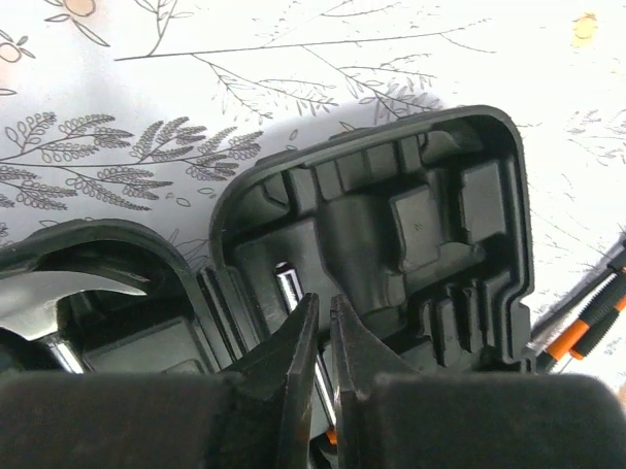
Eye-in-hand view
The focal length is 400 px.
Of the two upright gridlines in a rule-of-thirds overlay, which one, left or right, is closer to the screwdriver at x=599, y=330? right
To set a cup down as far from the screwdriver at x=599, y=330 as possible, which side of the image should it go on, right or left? left
